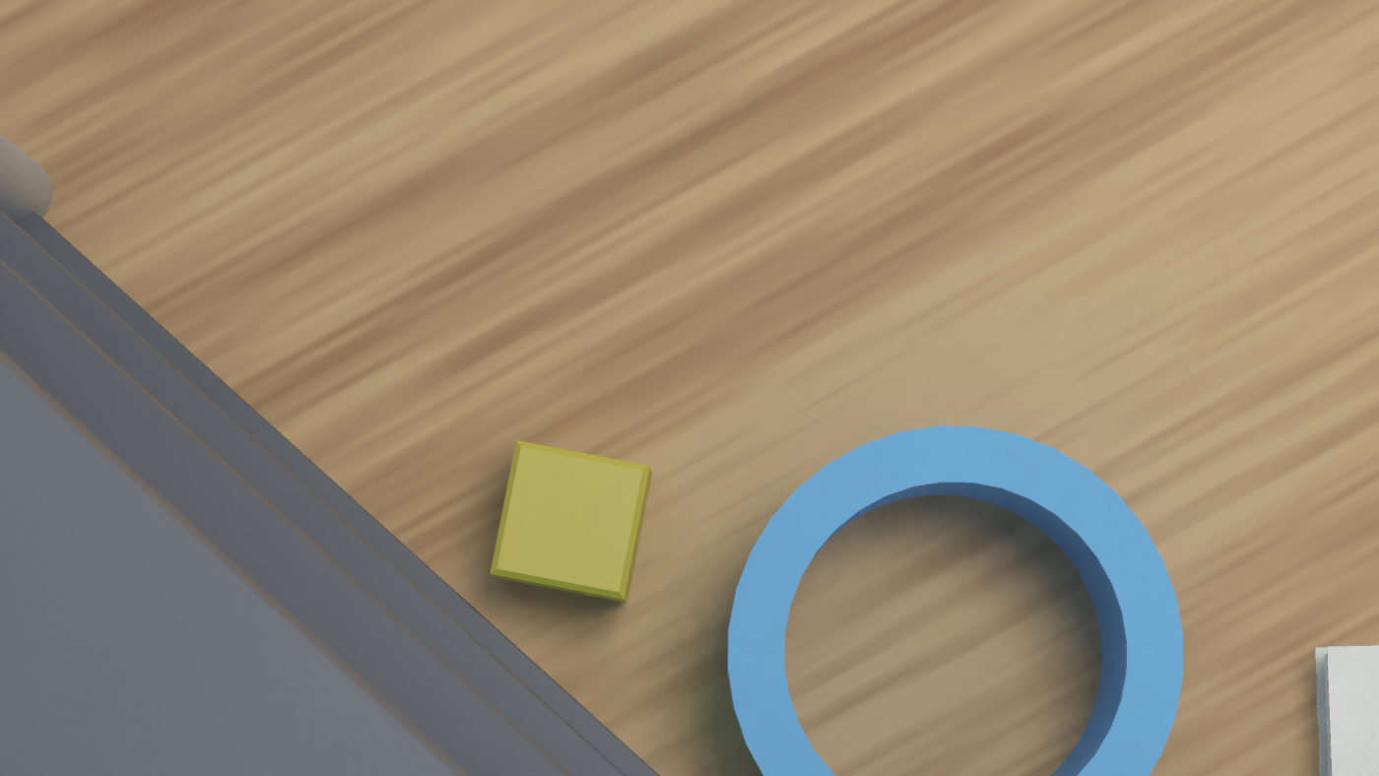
- does the camera sit more than 100 centimetres from the cube near column 571, row 521
- no
- What's the camera depth reading for the spot at column 229, row 548? (in centimeters) No need to be exact.
- around 48 centimetres
- Between the spot at column 390, row 746 and the spot at column 822, row 309, what's closest to the camera?
- the spot at column 390, row 746
- Which is nearer to us in this shot, the spot at column 349, row 38 or the spot at column 44, row 405?
- the spot at column 44, row 405
- How far do you reckon the spot at column 822, row 309 is from the cube near column 571, row 521? (in centimeters) No need to be exact.
- around 8 centimetres
- Determine whether the spot at column 907, row 447 is located at a distance greater than 50 centimetres from the camera.
- yes
- What's the distance from my viewpoint to the spot at column 1308, row 665? (in centimeters) No need to be exact.
- around 78 centimetres
- Quick check: how far is the spot at column 44, row 405 from the spot at column 907, row 447? (in centimeters) No need to be exact.
- around 43 centimetres
